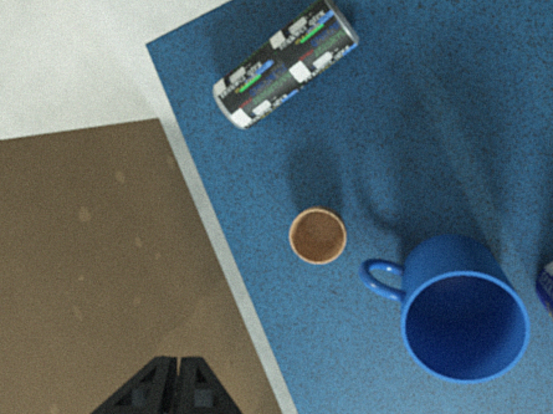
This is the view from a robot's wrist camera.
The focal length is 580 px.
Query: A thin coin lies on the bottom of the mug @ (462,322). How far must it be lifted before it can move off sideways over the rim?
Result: about 11.8 centimeters
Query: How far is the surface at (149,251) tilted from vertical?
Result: about 0 degrees
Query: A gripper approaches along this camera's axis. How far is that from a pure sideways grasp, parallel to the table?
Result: about 74 degrees
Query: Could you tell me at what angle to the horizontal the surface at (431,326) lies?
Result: about 89 degrees
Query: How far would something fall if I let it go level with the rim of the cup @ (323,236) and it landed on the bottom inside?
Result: about 4.5 centimeters
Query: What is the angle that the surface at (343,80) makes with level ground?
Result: about 0 degrees
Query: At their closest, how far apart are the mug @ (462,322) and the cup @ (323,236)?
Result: about 2.1 centimeters
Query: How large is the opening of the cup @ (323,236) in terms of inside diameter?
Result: about 5.0 centimeters
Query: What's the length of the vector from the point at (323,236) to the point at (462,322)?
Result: about 15.7 centimeters
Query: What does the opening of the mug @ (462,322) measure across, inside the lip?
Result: about 8.8 centimeters
